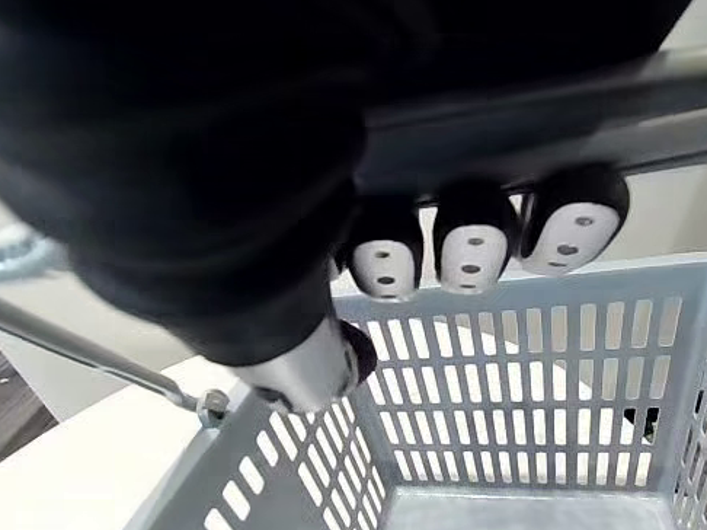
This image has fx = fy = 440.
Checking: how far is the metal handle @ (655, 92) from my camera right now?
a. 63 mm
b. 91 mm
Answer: a. 63 mm
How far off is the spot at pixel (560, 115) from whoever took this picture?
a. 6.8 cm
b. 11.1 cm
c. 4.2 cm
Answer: a. 6.8 cm
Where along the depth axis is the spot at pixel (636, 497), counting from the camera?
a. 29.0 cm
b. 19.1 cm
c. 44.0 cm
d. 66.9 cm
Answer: a. 29.0 cm
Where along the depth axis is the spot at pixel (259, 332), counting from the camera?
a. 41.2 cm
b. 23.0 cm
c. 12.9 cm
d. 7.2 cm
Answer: d. 7.2 cm
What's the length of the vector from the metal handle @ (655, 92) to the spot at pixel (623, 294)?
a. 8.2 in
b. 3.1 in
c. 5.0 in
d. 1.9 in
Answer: a. 8.2 in
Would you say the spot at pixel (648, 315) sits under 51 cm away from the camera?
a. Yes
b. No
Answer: a. Yes
